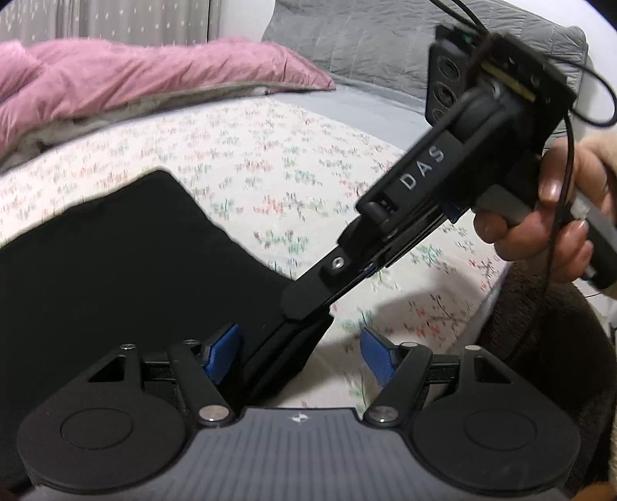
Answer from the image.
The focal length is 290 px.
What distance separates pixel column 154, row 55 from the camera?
Around 496mm

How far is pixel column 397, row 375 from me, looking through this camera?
Around 76mm

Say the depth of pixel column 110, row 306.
Around 151mm

